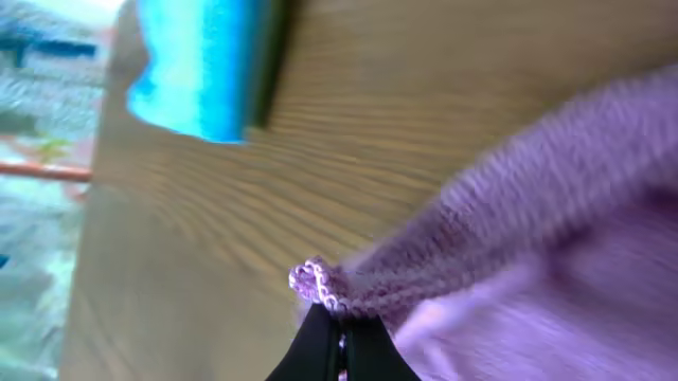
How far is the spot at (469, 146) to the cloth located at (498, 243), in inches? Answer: 1.8 inches.
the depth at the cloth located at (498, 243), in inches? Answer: 5.5 inches.
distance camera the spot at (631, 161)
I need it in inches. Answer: 4.5 inches.
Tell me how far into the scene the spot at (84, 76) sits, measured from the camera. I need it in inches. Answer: 32.8 inches.
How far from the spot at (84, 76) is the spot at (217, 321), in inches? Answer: 33.3 inches.
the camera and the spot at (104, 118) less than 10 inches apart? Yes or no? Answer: No.
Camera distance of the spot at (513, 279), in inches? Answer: 5.2 inches.
